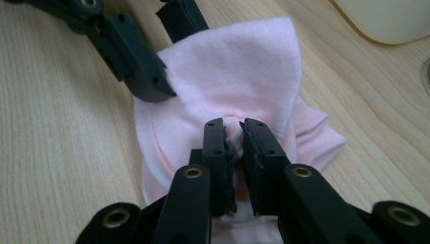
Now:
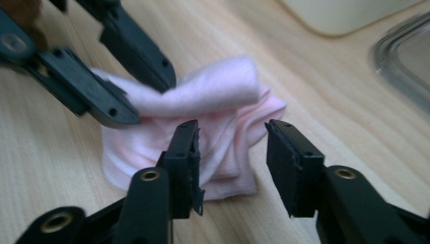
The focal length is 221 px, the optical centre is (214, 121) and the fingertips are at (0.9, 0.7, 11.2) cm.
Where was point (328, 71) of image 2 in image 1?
[377, 81]
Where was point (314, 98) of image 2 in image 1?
[362, 107]
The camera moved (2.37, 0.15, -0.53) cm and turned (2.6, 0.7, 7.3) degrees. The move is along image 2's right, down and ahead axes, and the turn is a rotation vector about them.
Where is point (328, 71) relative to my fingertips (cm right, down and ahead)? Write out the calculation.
In image 1: (377, 81)
Lens distortion: small
Without the rotation = (377, 81) rotated by (-2.6, -0.7, -7.3) degrees = (366, 72)
Parallax in x = 366 - 328 = 38 px
Pixels from centre = 366 - 214 = 152 px
Depth = (focal length * move right - pixels from centre * move ahead) / parallax = (221 * 2.37 - 152 * (-0.53)) / 38 = (523.77 - (-80.56)) / 38 = 604.33 / 38 = 15.9 cm
Right of the camera = (x - centre x) * depth / focal length = (328 - 214) * 15.9 / 221 = 8.2 cm
Down from the camera = (y - centre y) * depth / focal length = (71 - 121) * 15.9 / 221 = -3.6 cm
Offset = (right, down, depth) - fingertips = (8.2, -3.6, 15.9) - (0.9, 0.7, 11.2) = (7.3, -4.3, 4.7) cm
Between the fingers? no
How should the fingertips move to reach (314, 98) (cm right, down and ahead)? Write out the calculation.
In image 1: (362, 107)
Lens distortion: small
Without the rotation = (362, 107) rotated by (-2.6, -0.7, -7.3) degrees = (355, 99)
Parallax in x = 355 - 314 = 41 px
Pixels from centre = 355 - 214 = 141 px
Depth = (focal length * move right - pixels from centre * move ahead) / parallax = (221 * 2.37 - 141 * (-0.53)) / 41 = (523.77 - (-74.73)) / 41 = 598.5 / 41 = 14.6 cm
Right of the camera = (x - centre x) * depth / focal length = (314 - 214) * 14.6 / 221 = 6.6 cm
Down from the camera = (y - centre y) * depth / focal length = (98 - 121) * 14.6 / 221 = -1.5 cm
Offset = (right, down, depth) - fingertips = (6.6, -1.5, 14.6) - (0.9, 0.7, 11.2) = (5.7, -2.2, 3.4) cm
Between the fingers? no
